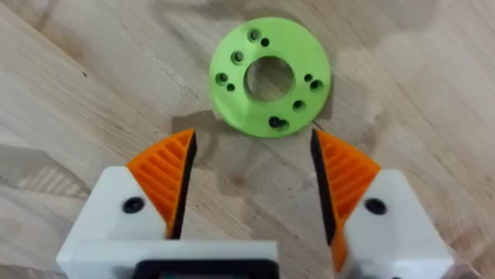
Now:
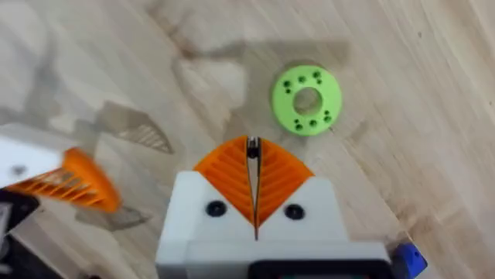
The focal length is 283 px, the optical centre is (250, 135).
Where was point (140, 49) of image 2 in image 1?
[0, 60]
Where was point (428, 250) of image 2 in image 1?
out of view
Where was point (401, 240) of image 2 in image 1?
[464, 277]
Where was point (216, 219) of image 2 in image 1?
on the gripper
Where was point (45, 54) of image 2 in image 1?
out of view
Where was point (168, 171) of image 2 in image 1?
hidden
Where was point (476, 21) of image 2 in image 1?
out of view
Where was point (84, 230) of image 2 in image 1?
out of view
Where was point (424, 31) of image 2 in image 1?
out of view
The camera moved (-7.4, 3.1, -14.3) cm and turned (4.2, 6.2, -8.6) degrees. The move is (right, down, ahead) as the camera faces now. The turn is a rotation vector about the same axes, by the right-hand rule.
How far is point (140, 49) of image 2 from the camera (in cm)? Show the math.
Match in image 1: (0, 60)
Lens distortion: small
Without the rotation = (0, 60) rotated by (-4.2, -6.2, 8.6) degrees = (-39, 33)
Shift in x = -39 - 140 = -179 px
Pixels from centre = -39 - 250 = -289 px
Depth = (focal length * move right - pixels from centre * move ahead) / shift = (283 * (-7.4) - (-289) * (-14.3)) / (-179) = (-2094.2 - 4132.7) / (-179) = -6226.9 / (-179) = 34.8 cm
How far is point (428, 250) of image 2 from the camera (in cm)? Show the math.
Match in image 1: out of view, so can't triangulate
Depth by eye: about 44.6 cm
